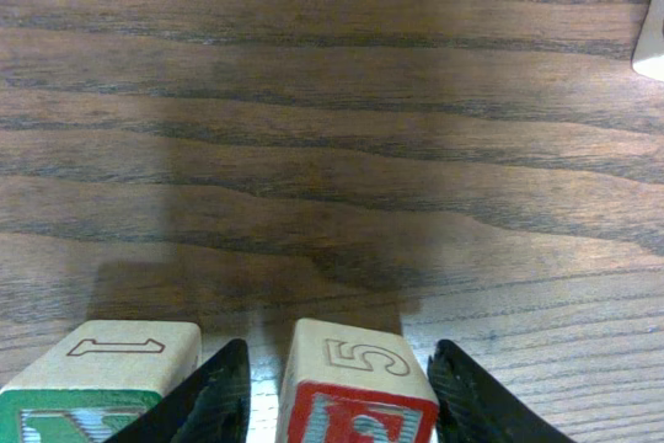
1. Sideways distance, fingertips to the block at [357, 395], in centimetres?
Probably 0.5 cm to the right.
